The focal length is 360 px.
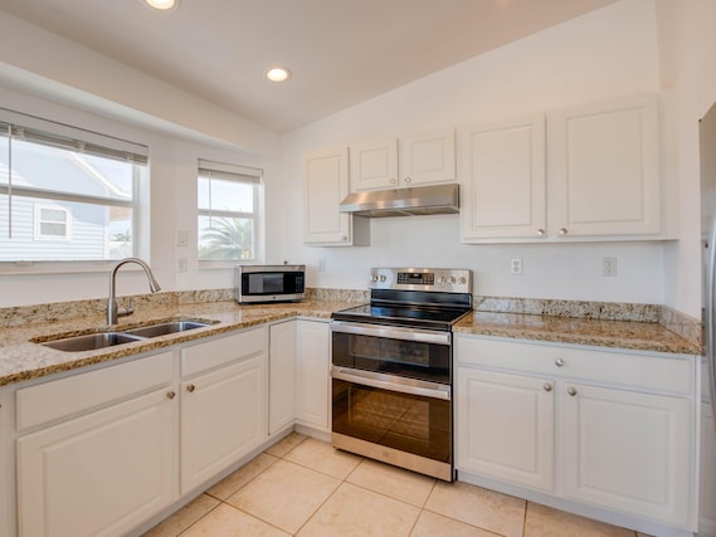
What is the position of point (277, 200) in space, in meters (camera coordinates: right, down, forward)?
(-0.74, -0.62, 3.25)

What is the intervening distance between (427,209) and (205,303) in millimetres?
1793

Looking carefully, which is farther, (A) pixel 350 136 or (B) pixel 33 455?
(A) pixel 350 136

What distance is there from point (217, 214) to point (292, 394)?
61.7 inches

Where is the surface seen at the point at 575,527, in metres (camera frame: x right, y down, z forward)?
(1.01, 1.20, 1.71)

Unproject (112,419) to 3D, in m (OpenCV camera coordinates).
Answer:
(-0.99, 0.61, 1.40)

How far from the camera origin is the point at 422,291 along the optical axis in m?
2.61

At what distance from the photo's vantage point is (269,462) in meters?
2.21

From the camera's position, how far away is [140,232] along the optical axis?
246 centimetres

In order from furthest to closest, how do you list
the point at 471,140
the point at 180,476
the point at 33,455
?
the point at 471,140, the point at 180,476, the point at 33,455

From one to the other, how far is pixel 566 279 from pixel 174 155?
111 inches

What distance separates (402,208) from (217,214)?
5.22ft

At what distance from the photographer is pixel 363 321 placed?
2175 mm

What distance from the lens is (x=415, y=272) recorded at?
2645 millimetres

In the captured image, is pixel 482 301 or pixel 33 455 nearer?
pixel 33 455

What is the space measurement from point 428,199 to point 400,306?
85 cm

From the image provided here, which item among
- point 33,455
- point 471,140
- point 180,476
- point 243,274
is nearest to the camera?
point 33,455

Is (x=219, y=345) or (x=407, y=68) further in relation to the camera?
(x=407, y=68)

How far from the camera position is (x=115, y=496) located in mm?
1398

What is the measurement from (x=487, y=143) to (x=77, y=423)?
238cm

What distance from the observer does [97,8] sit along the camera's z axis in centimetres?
154

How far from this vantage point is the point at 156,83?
2.15 metres

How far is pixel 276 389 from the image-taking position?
2.32m
